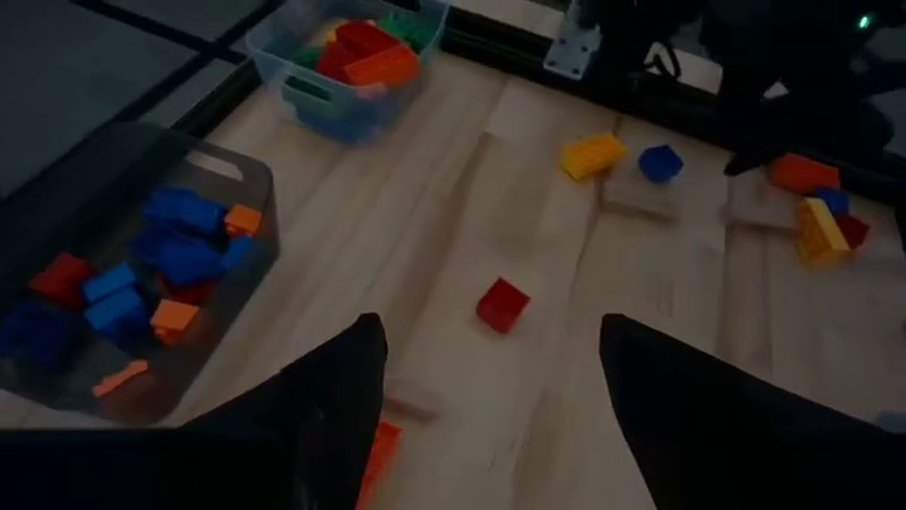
What forward distance along the approach axis separates the fingertips from the small wooden block at <592, 155>? I need it in centimeters. Return JSON.
=> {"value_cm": 39.4}
Does the small wooden block at <592, 155> appear on the right-hand side relative to the gripper? Return JSON.
=> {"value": true}
